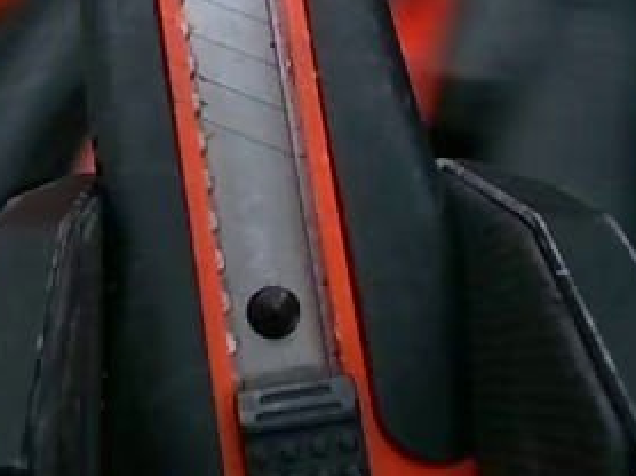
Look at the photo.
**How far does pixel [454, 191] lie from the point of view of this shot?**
83mm.

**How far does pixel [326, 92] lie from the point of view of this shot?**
87mm.

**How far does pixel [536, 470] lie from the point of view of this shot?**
66mm.

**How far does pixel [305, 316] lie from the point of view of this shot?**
80mm.

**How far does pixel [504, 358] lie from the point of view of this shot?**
71mm.

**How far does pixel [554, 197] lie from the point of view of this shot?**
77mm.

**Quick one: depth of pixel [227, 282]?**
81mm.

